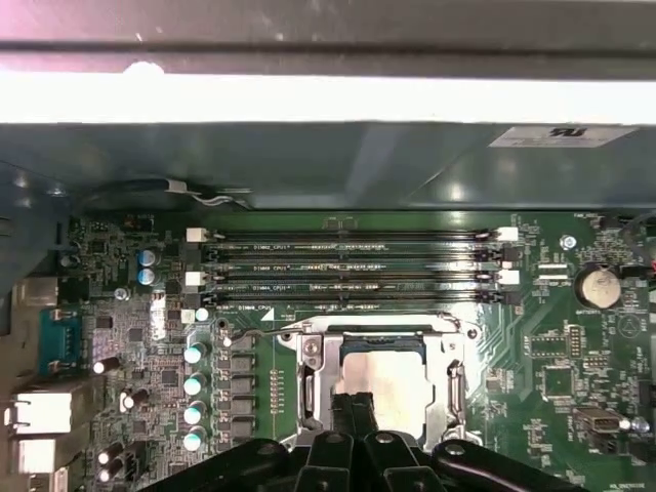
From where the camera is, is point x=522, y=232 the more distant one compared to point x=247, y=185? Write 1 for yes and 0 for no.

1

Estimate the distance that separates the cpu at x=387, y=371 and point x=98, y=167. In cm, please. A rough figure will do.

15 cm.

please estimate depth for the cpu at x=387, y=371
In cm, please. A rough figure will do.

20 cm.

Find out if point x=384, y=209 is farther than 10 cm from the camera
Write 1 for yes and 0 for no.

1

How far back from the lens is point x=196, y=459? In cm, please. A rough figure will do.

20 cm.

